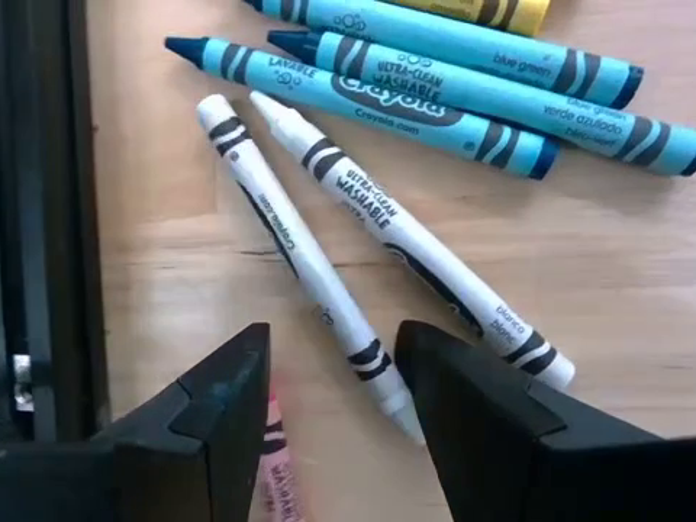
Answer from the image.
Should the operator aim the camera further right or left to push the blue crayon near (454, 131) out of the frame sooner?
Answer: left
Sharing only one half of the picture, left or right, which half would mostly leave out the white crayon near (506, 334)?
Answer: left
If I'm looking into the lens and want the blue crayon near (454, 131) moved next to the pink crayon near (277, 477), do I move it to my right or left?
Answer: right
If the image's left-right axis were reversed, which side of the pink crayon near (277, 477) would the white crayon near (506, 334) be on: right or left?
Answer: left
